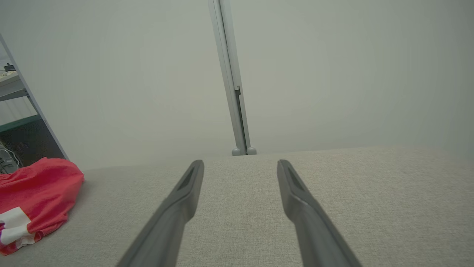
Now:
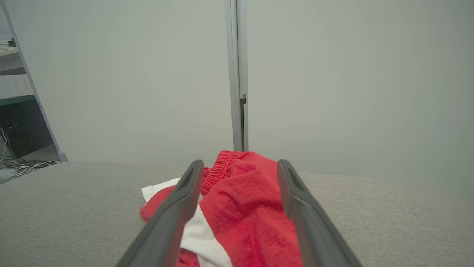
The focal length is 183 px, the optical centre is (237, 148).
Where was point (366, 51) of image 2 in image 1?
[351, 27]
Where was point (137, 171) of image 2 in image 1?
[148, 169]
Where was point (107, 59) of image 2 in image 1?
[103, 70]
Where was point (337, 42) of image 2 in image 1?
[321, 22]
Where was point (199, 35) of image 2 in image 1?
[187, 34]
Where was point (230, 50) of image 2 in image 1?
[219, 45]
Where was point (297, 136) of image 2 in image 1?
[294, 119]
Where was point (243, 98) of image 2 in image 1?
[237, 90]
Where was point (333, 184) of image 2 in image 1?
[329, 157]
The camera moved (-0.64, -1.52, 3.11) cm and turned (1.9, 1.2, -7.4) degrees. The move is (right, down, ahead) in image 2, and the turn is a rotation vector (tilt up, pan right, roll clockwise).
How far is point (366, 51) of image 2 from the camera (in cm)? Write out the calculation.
In image 1: (351, 27)
Lens distortion: small
Without the rotation = (351, 27) rotated by (-1.9, -1.2, 7.4) degrees = (357, 52)
Shift in x = 357 − 366 = -9 px, too small to triangulate
Estimated depth ≈ 54.5 cm
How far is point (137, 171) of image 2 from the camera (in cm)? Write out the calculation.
In image 1: (148, 169)
Lens distortion: small
Without the rotation = (148, 169) rotated by (-1.9, -1.2, 7.4) degrees = (141, 163)
Shift in y = 163 − 171 = -8 px, too small to triangulate
Estimated depth ≈ 43.8 cm
